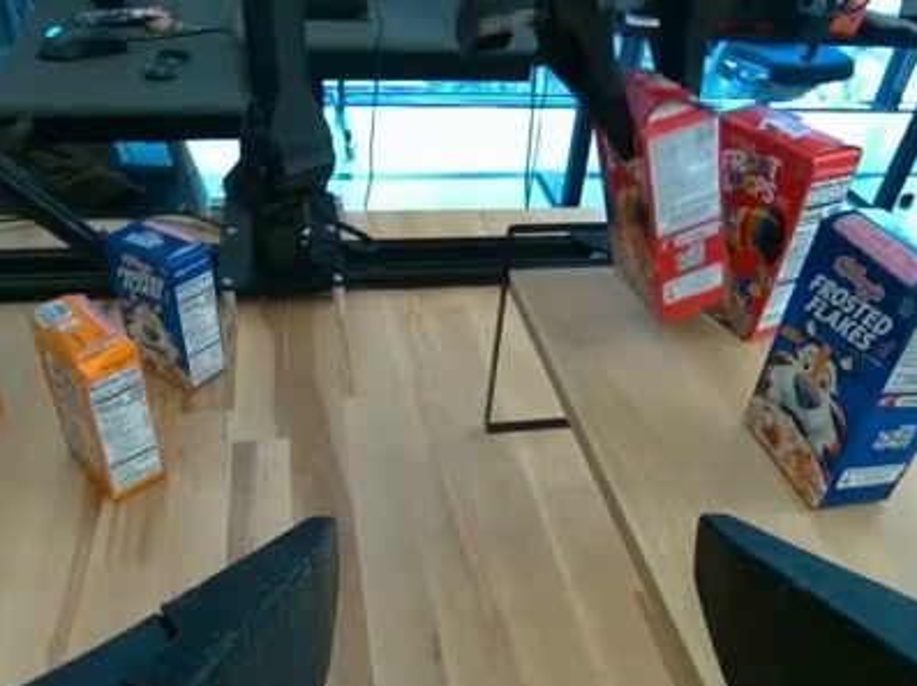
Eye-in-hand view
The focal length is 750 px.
Input: Should the end effector go left or right so it's aligned with the orange box at column 88, row 354?
Output: Left
Input: What's the straight-line gap from fingertip to the blue cereal box at column 895, row 303? I need it in inches.
Output: 10.5 in
Input: how far do I still have to push forward to be even with the orange box at column 88, row 354
I need it in inches.
Output: 13.8 in
